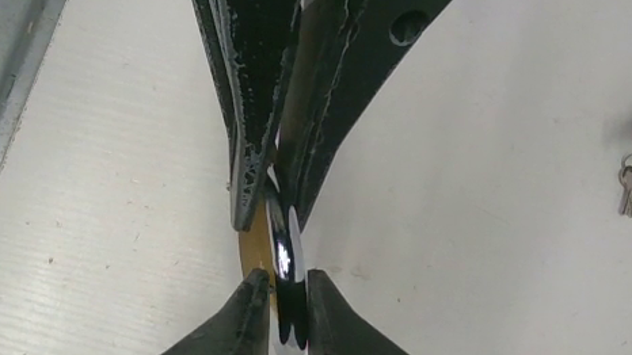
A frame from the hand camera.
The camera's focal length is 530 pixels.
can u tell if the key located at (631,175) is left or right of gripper right
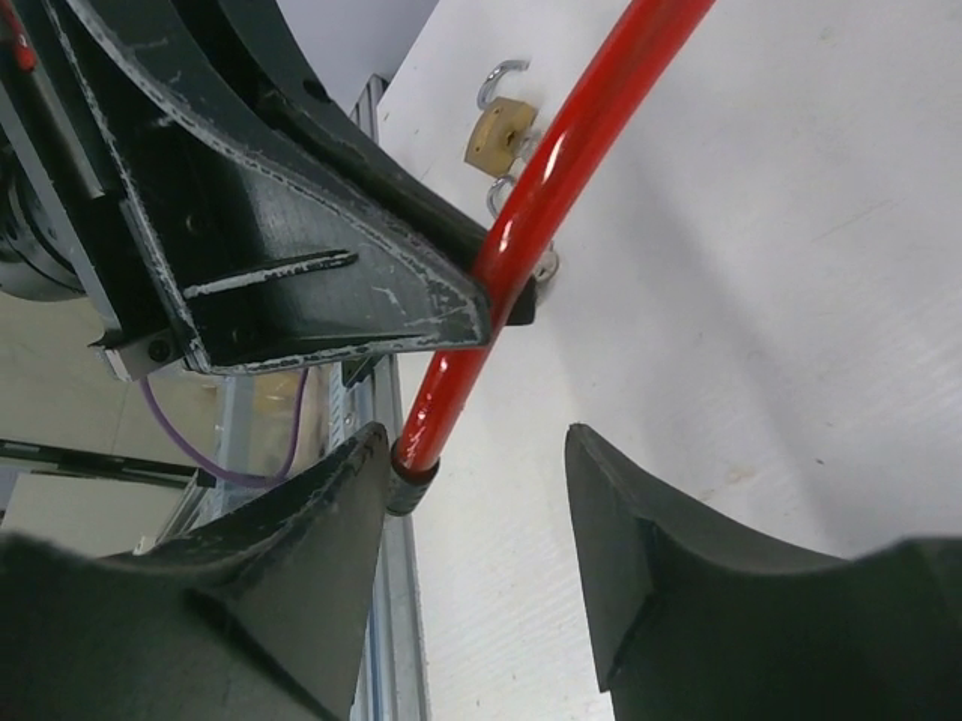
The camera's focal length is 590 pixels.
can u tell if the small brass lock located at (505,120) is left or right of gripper right
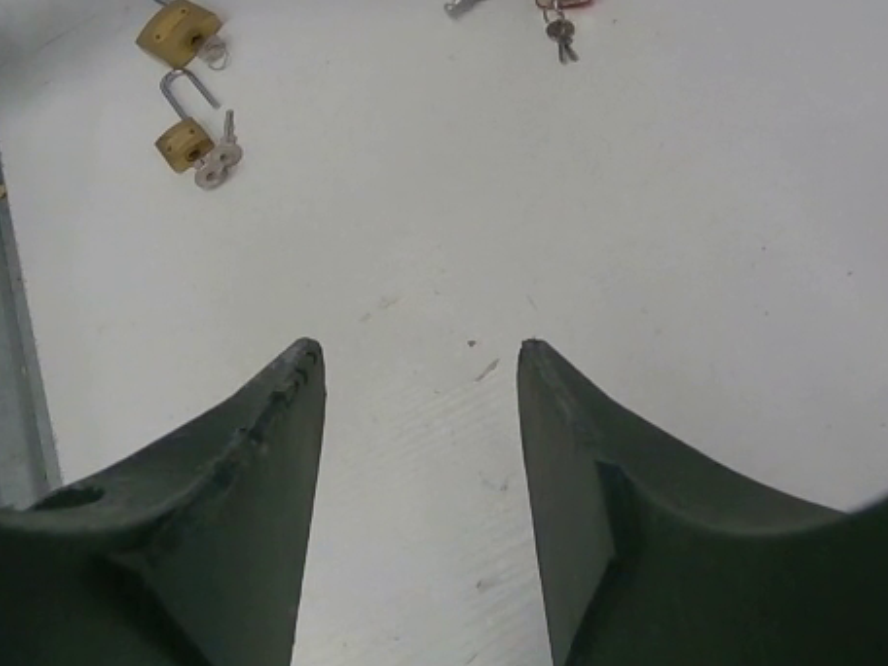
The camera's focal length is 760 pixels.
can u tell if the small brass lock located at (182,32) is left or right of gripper left
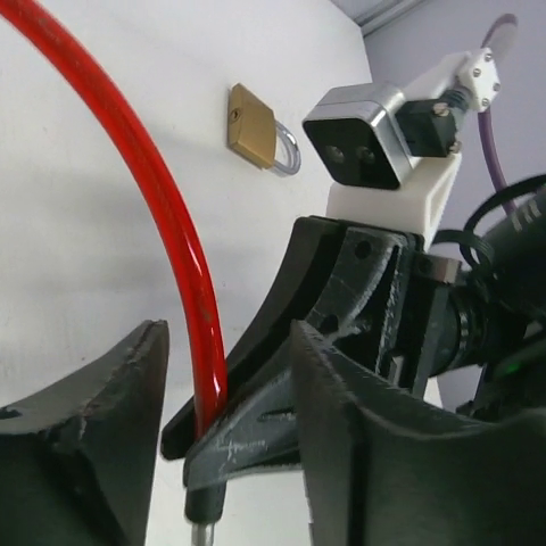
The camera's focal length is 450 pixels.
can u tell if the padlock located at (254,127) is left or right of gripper right
